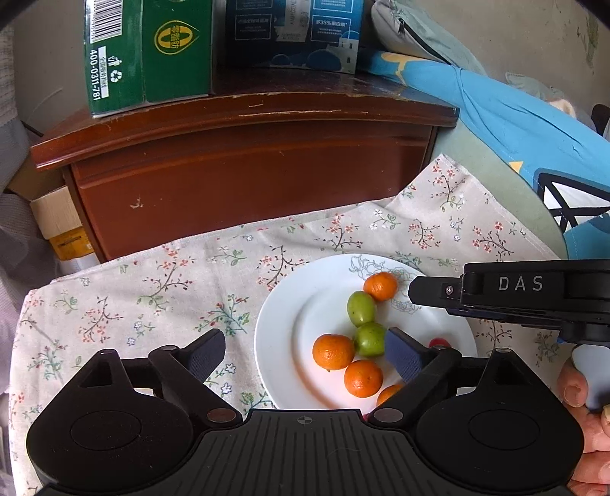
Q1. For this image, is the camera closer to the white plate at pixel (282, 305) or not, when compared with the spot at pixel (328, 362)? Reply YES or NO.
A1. NO

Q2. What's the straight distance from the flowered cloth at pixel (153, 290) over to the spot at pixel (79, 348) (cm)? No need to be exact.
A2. approximately 10 cm

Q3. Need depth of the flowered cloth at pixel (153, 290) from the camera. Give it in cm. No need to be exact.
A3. approximately 26 cm

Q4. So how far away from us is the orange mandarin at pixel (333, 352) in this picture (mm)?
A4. approximately 202 mm

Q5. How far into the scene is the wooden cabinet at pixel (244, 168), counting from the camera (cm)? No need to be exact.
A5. approximately 28 cm

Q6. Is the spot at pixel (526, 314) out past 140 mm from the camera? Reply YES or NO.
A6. NO

